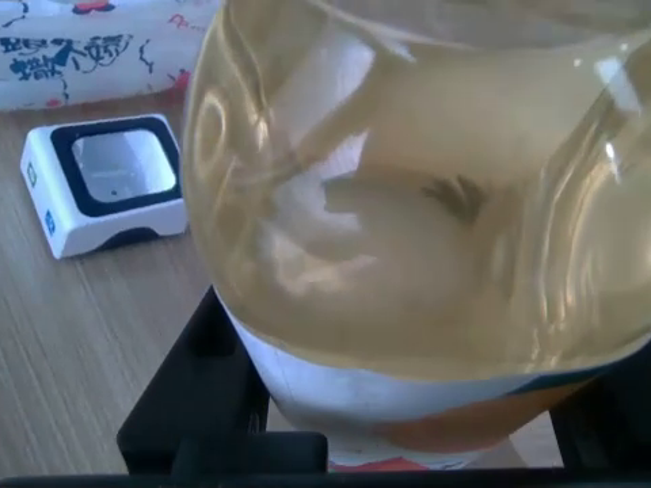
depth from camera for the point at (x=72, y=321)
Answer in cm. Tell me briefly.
The point at (x=72, y=321) sits 34.3 centimetres from the camera.

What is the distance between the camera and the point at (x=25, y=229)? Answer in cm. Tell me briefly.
The depth of the point at (x=25, y=229) is 35.6 centimetres.

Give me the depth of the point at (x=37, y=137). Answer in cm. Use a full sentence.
The camera is separated from the point at (x=37, y=137) by 34.2 centimetres.

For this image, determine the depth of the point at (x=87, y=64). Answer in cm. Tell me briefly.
The depth at the point at (x=87, y=64) is 40.3 centimetres.

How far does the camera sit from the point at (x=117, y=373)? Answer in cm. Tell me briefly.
The point at (x=117, y=373) is at a depth of 34.3 centimetres.

